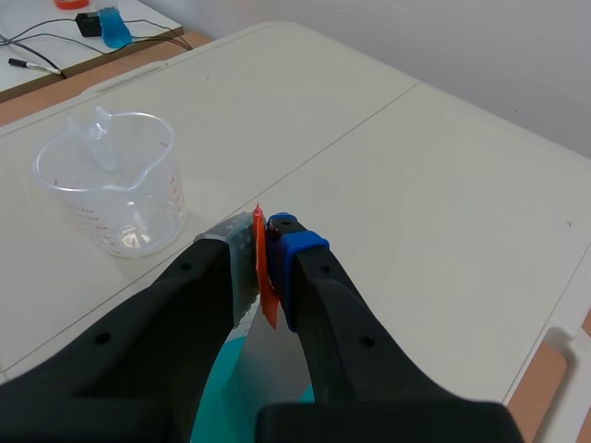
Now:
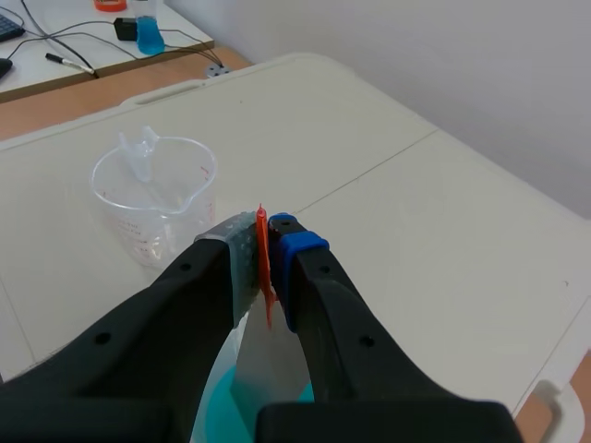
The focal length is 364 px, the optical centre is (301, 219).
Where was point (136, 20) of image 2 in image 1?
[97, 13]
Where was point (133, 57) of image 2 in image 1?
[100, 53]
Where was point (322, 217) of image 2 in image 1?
[302, 185]
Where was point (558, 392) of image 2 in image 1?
[570, 338]
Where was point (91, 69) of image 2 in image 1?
[58, 70]
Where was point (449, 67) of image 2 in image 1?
[425, 17]
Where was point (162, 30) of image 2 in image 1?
[127, 22]
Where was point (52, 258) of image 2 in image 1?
[15, 260]
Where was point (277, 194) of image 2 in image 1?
[252, 167]
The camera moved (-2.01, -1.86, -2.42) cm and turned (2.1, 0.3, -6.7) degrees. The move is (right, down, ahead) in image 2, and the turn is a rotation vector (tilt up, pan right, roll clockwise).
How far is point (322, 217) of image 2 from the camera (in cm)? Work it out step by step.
Same point in image 1: (302, 185)
Lens distortion: small
With the camera's turn undone = (302, 185) rotated by (-2.1, -0.3, 6.7) degrees = (303, 199)
Shift in x = 303 - 322 = -19 px
Pixels from centre = 303 - 301 = 2 px
Depth = (focal length * move right - pixels from centre * move ahead) / shift = (364 * (-2.01) - 2 * (-2.42)) / (-19) = (-731.64 - (-4.84)) / (-19) = -726.8 / (-19) = 38.3 cm
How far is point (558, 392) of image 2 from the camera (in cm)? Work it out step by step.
Same point in image 1: (570, 338)
Lens distortion: too large to triangulate
Estimated depth ≈ 30.6 cm
